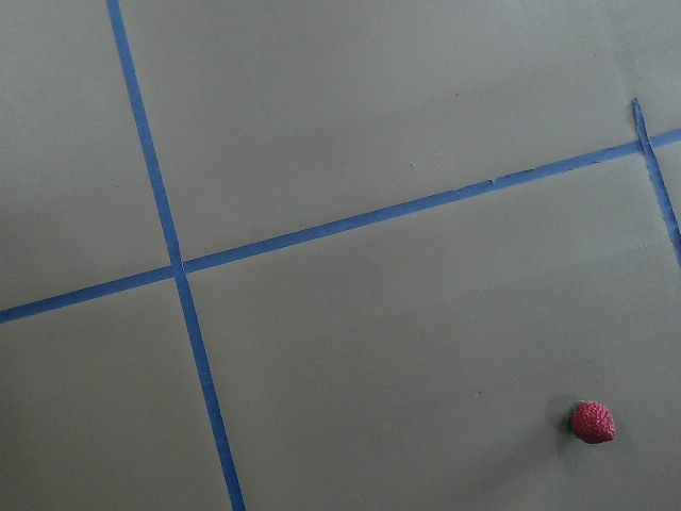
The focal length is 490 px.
Query: How far away does the surface at x=583, y=433 sit from the point where this was shot?
Result: about 373 mm
Query: Distance of the surface at x=88, y=119 from the lens?
Result: about 406 mm
Query: I need the actual distance from the surface at x=88, y=119 to the surface at x=626, y=124, not the on-screen one.
Result: about 446 mm
Query: What's the length of the vector from the surface at x=327, y=148 to the surface at x=618, y=347?
Result: about 286 mm
Query: how far away is the surface at x=618, y=347 from the camera in this shot
Result: about 398 mm
Query: Is the surface at x=384, y=145 less than 300 mm from the camera? (Y/N)
Result: N
